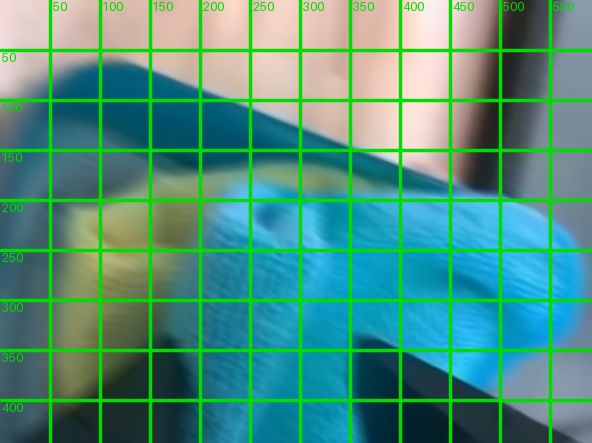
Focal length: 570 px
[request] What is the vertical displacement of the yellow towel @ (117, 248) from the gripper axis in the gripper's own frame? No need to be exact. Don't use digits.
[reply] up by two centimetres
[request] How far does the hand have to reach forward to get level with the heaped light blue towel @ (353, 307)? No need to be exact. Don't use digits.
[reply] one centimetre
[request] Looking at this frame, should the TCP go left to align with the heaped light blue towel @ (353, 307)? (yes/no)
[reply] no
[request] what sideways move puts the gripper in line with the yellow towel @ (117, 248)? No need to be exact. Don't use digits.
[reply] left by three centimetres
